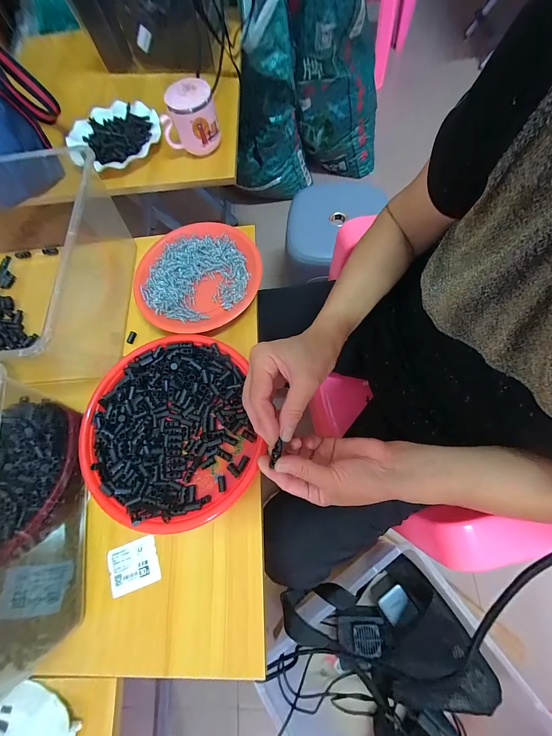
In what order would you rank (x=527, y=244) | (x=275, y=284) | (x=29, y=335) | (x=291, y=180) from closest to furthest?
(x=527, y=244) → (x=29, y=335) → (x=275, y=284) → (x=291, y=180)

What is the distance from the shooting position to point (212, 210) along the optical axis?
1.108m

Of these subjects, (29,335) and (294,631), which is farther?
(29,335)

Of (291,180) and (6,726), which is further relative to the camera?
(291,180)

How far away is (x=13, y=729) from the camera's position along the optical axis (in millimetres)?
295

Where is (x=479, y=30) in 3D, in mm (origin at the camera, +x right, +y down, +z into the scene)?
(924, -1534, 1280)

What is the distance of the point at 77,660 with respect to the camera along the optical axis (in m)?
0.310

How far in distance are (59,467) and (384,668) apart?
0.567 m

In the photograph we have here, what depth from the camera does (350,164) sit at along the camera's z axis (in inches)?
44.11

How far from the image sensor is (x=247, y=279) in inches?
17.05

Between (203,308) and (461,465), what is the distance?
1.259 feet

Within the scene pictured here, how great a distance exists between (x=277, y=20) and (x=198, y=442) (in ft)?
3.461

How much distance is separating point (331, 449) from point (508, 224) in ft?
0.833

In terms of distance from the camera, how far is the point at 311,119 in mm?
984

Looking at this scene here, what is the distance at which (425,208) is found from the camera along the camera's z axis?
0.309 meters

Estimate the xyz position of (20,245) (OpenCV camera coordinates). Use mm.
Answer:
(-471, -225, 518)

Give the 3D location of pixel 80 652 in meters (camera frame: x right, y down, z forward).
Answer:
(-0.217, 0.316, 0.312)

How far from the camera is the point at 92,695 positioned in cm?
30.5

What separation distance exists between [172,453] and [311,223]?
704mm

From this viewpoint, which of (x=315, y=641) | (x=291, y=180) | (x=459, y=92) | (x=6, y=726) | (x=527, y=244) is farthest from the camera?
(x=459, y=92)

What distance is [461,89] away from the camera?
61.26 inches

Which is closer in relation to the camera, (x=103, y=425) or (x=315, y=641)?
(x=103, y=425)

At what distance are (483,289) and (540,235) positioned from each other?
53 mm
